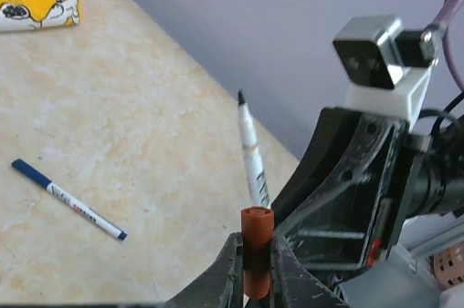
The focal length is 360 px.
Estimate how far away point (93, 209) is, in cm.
41.2
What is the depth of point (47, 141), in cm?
42.2
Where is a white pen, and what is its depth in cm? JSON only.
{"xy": [253, 160], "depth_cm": 19.4}
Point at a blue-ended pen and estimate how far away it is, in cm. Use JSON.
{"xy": [19, 165], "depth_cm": 37.9}
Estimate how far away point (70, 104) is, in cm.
47.2
